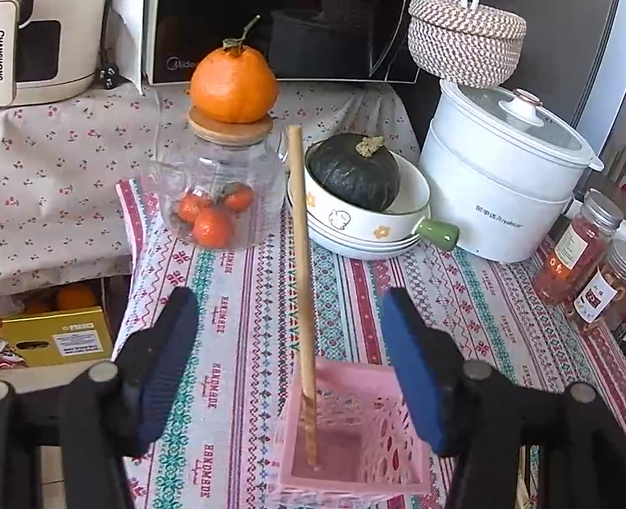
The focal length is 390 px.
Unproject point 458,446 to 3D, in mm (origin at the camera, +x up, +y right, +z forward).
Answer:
(-42, 31, 71)

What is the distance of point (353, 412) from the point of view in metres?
0.248

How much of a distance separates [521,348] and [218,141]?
1.244 feet

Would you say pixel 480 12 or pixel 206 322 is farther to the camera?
pixel 480 12

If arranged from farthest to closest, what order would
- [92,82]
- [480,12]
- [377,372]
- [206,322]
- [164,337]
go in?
[92,82], [480,12], [206,322], [377,372], [164,337]

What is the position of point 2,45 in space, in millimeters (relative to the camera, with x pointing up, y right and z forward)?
(193, -305, 244)

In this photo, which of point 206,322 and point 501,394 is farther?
point 206,322

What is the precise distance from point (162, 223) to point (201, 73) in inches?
6.77

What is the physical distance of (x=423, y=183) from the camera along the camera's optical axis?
17.09 inches

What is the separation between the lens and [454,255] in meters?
0.471

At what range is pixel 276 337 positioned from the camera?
327 mm

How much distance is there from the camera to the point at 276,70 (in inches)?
18.24

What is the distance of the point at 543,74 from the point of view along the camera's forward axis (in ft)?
1.808

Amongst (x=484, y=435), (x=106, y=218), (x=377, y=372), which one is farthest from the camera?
(x=106, y=218)

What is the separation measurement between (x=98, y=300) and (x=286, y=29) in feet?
1.603

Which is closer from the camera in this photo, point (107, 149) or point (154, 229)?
point (154, 229)

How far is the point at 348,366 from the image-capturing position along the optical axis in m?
0.209

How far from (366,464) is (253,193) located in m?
0.315

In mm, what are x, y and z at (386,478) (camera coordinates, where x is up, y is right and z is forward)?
(-136, 45, 202)

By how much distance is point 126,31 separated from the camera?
0.374 m

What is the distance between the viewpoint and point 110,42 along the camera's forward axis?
0.398 m

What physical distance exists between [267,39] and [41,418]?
18.46 inches

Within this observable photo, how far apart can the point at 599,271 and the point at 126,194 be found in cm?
60.7
